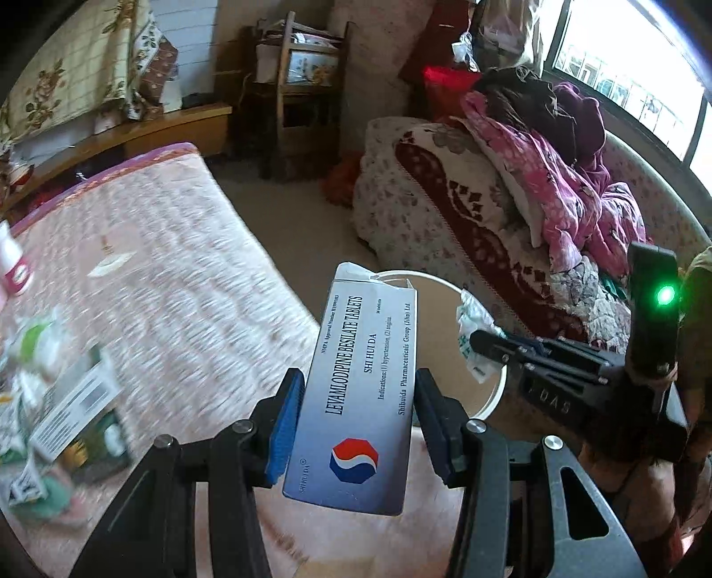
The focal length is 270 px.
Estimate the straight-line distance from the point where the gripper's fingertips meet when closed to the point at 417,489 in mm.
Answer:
111

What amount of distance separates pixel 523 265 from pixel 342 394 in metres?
0.561

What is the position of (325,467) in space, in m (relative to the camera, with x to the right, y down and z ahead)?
(-0.011, 0.059, 0.086)

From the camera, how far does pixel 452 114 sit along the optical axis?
638 millimetres

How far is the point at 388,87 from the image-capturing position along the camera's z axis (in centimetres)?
113.8

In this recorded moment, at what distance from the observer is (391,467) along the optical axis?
0.086 meters

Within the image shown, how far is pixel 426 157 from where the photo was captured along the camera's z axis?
59.0cm

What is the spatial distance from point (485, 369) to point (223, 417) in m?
0.196

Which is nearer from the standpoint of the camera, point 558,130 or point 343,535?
point 343,535

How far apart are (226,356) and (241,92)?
1.621 metres

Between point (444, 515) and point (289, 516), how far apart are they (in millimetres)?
110

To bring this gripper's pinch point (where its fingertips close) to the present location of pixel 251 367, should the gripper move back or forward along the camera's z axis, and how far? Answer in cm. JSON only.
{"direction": "forward", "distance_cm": 6.8}

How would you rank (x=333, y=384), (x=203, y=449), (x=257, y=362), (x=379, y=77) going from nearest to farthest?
(x=203, y=449) → (x=333, y=384) → (x=257, y=362) → (x=379, y=77)

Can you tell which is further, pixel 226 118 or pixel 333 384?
pixel 226 118

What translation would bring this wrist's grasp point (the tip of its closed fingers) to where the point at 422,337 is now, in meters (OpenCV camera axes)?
(0.130, 0.027, 0.382)

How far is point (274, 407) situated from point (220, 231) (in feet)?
0.908

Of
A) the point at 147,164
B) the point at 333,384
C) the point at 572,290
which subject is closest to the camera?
the point at 333,384

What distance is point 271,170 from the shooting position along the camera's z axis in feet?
3.994

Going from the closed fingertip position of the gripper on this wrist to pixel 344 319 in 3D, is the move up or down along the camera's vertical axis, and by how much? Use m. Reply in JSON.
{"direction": "up", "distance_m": 0.028}

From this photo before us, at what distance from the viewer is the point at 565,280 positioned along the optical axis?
1.544ft

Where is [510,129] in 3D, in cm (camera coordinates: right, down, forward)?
(36.8, -41.7, 47.0)

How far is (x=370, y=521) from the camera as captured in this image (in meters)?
0.141

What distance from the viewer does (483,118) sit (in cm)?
50.1

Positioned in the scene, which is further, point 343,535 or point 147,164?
point 147,164

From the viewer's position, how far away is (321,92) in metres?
1.053

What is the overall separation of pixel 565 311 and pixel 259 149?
1483 millimetres

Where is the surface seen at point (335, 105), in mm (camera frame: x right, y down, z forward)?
(-105, -1035, 1137)
